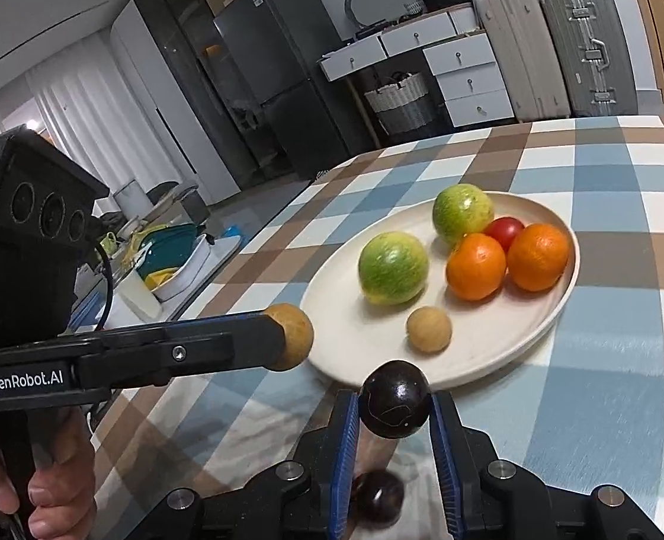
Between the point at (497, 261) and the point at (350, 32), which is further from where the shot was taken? point at (350, 32)
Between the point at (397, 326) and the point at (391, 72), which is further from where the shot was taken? point at (391, 72)
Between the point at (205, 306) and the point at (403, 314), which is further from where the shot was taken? point at (205, 306)
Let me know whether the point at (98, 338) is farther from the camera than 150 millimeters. nope
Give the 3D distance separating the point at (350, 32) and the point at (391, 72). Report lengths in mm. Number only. 518
